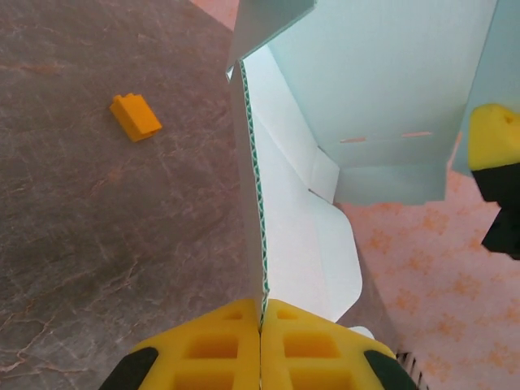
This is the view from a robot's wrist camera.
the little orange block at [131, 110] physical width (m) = 0.034
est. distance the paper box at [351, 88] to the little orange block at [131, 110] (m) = 0.202
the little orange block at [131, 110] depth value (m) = 0.295
